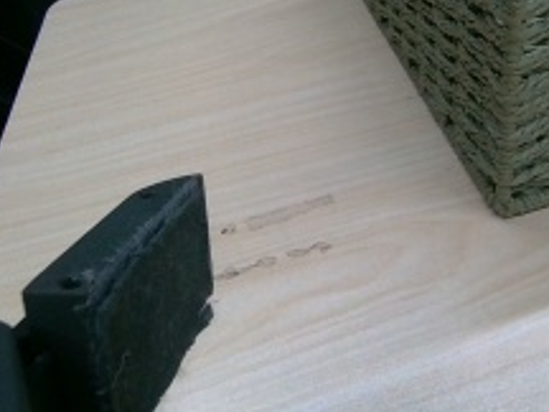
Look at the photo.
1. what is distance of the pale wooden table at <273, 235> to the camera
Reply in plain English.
0.245 m or so.
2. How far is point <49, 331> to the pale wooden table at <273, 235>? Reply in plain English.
Straight line: 0.175 m.
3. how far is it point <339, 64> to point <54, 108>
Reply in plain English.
Approximately 0.175 m.
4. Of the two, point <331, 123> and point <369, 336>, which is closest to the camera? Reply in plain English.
I'd say point <369, 336>.
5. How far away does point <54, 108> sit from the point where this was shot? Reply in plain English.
Somewhere near 0.362 m.
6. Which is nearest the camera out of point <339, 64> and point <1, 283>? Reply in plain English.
The closer one is point <1, 283>.
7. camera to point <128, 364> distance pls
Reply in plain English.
About 0.077 m from the camera.
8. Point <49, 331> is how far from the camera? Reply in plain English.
About 0.072 m.
